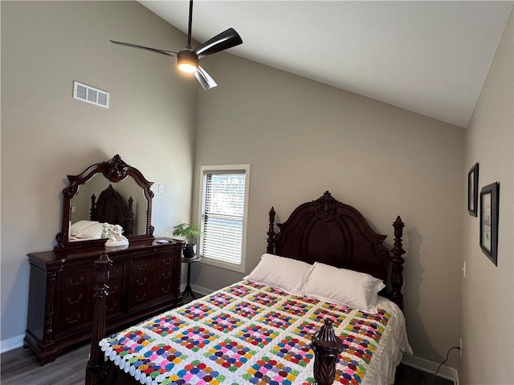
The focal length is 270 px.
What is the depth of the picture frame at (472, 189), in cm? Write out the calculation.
Edges: (475, 163), (475, 217)
Real size ≈ 36.3 cm
Size in the image = 217 − 163 = 54 px
Depth = focal length × real size / size in the image = 270 × 36.3 / 54 = 181.5 cm
